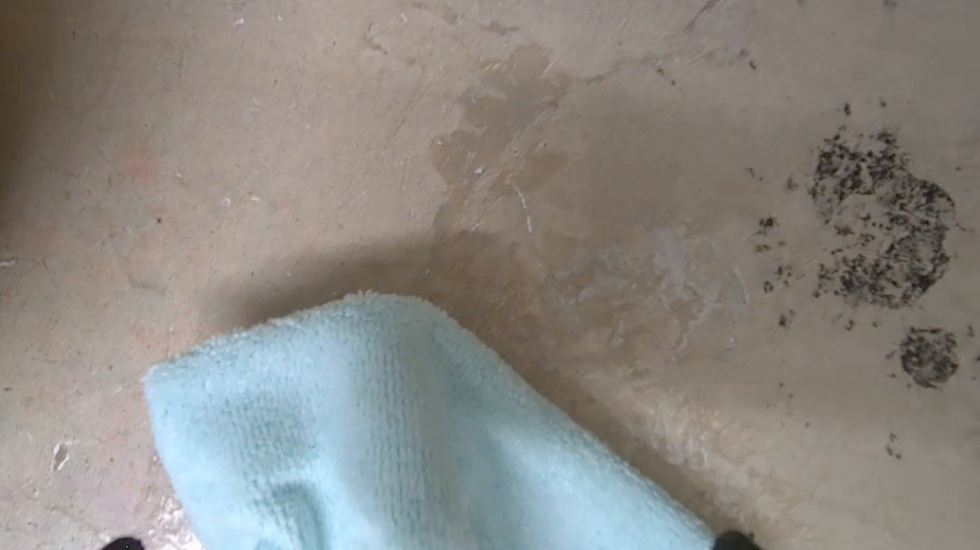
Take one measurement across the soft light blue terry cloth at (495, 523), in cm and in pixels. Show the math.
Actual size ≈ 15.3 cm
Edges: (191, 523), (699, 523)
Size in pixels = 699 - 191 = 508 px
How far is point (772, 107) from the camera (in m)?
0.203
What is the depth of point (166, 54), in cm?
22.2
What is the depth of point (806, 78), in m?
0.203
